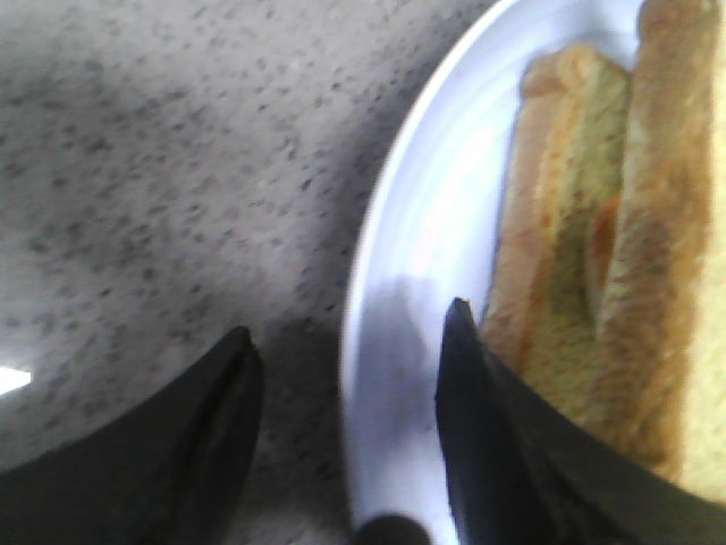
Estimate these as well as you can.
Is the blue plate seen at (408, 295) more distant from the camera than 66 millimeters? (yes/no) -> Yes
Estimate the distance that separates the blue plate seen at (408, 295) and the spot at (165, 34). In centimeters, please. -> 8.8 centimeters
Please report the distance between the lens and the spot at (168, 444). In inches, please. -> 2.9 inches
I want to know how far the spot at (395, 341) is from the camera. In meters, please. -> 0.142 meters
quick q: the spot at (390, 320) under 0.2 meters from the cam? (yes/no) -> Yes
